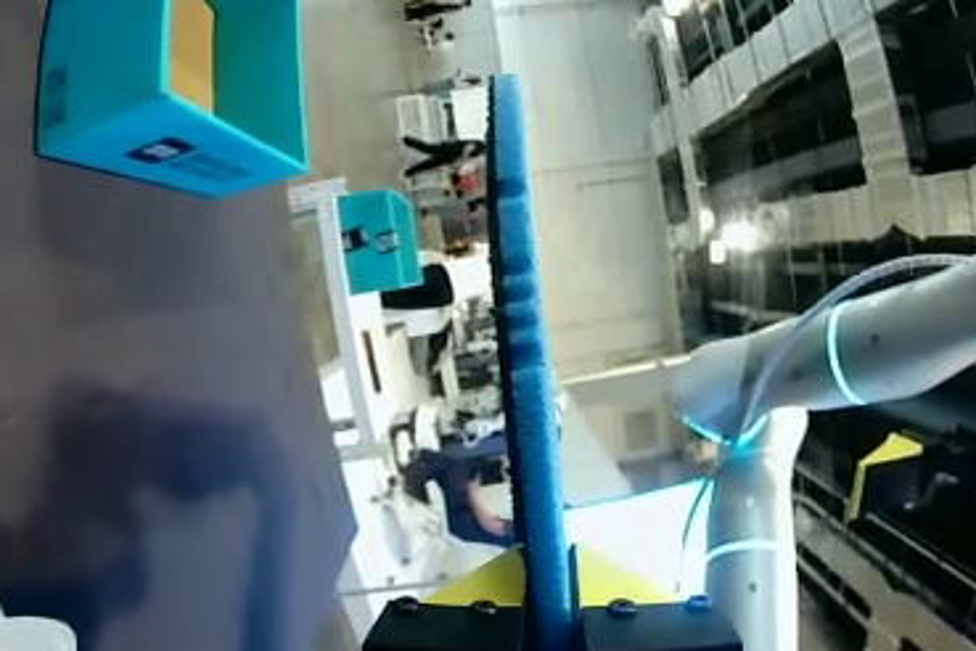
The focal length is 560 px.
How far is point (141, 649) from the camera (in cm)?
31.0
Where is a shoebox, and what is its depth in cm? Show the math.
Pixel: (379, 218)
Endpoints: (373, 193), (387, 290)
Size in the image = sqrt((387 - 373)**2 + (290 - 193)**2) = 98 px
True size ~ 27.8 cm
Depth = focal length * true size / size in the image = 560 * 27.8 / 98 = 158.9 cm
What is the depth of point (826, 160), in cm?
652.9
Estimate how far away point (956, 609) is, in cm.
474.1
